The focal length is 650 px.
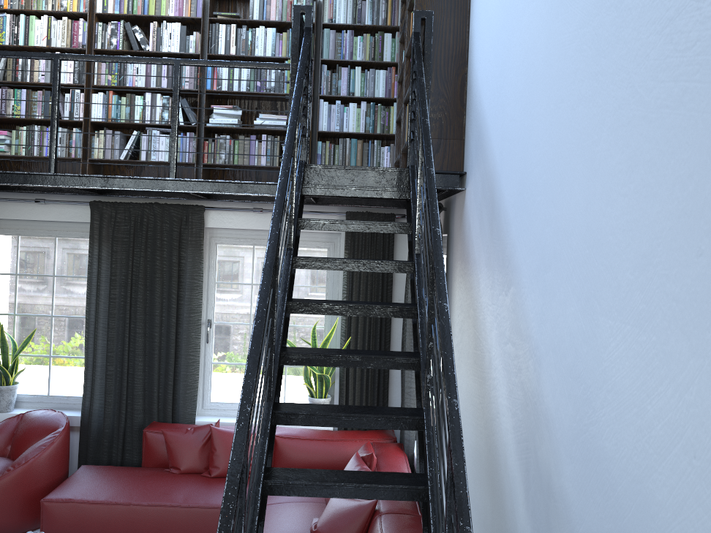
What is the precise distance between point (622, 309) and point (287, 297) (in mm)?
1673

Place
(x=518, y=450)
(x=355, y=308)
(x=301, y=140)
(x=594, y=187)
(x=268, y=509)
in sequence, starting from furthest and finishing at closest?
(x=268, y=509) → (x=301, y=140) → (x=355, y=308) → (x=518, y=450) → (x=594, y=187)

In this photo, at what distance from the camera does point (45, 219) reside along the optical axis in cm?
537

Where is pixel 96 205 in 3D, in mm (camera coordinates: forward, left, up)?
(5277, 2114, 497)

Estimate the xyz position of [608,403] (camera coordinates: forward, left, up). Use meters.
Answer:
(1.44, -0.56, -0.30)

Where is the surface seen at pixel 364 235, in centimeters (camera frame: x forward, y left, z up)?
(529, -7, 26)

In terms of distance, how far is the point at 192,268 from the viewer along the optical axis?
17.3 ft

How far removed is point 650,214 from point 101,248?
4795mm

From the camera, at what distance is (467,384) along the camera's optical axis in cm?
309

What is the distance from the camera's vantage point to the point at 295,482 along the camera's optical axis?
83.3 inches

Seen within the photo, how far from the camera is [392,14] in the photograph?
16.6 feet

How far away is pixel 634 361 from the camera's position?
1.32 metres

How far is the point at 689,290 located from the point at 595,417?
505 mm

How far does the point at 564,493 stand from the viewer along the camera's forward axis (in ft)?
5.62

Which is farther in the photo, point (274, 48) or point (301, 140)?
point (274, 48)

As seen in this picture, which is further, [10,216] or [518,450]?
[10,216]

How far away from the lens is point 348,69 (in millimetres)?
5077

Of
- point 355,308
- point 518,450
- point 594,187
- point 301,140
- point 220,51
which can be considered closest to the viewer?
point 594,187

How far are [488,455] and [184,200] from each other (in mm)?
3636

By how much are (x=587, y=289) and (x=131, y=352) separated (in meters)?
4.51

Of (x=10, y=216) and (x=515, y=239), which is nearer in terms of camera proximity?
(x=515, y=239)

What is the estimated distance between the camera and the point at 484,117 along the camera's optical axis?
290 cm

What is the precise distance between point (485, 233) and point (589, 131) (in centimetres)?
121
